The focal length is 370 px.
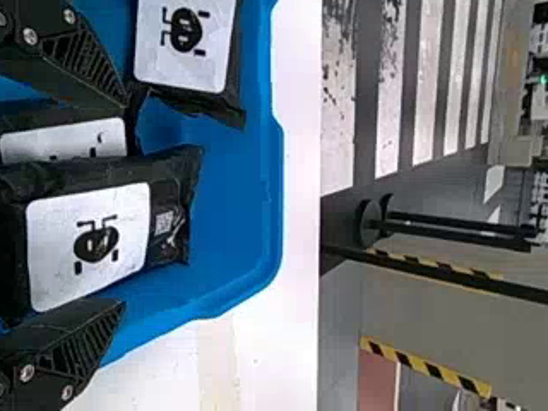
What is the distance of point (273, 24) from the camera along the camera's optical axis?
35.6cm

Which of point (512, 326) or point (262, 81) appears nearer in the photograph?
point (262, 81)

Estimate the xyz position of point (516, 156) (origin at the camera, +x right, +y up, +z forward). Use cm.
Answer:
(374.3, 75.8, 586.8)

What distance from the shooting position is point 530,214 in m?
11.212

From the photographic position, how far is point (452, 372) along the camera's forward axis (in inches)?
88.44

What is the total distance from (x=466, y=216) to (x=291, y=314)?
5.288 m

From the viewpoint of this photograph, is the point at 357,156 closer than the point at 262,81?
No

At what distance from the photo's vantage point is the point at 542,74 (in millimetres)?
7784

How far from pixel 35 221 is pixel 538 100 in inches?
367.53

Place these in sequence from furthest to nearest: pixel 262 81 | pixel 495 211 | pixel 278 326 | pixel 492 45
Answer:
pixel 495 211 → pixel 492 45 → pixel 278 326 → pixel 262 81

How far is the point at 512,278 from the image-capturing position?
2.057 metres

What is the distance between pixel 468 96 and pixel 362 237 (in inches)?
115.05

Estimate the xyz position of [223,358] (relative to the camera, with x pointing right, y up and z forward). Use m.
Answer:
(-0.050, -0.151, 0.362)

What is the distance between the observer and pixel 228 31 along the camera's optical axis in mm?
221

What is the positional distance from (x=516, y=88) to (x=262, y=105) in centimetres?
721.6

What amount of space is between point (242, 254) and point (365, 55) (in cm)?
217.5

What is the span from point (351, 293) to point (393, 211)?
0.704 meters

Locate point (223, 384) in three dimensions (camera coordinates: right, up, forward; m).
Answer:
(-0.051, -0.179, 0.367)

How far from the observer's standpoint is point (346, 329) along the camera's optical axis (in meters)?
2.421

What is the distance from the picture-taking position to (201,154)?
24.7cm

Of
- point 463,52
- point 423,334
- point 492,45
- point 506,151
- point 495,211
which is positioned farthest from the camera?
point 495,211

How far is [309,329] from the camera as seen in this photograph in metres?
0.484

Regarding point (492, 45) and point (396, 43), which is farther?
point (492, 45)
